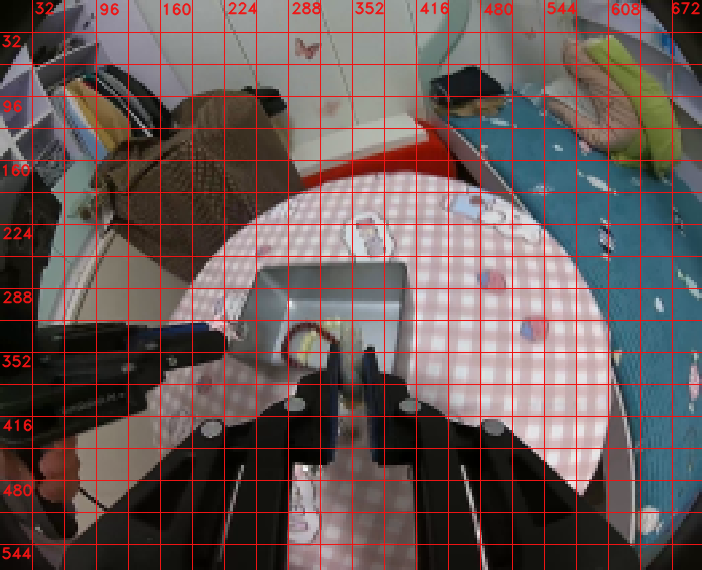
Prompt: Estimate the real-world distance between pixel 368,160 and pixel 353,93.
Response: 418 mm

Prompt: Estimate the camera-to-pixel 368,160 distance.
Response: 1062 mm

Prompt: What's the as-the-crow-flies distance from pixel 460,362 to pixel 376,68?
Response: 1345 mm

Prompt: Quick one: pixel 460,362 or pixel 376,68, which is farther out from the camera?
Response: pixel 376,68

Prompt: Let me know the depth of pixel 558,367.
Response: 179 mm

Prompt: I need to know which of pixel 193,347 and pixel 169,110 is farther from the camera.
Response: pixel 169,110

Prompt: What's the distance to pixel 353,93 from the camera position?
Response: 1091 mm

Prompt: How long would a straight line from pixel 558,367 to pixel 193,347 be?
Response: 275 mm

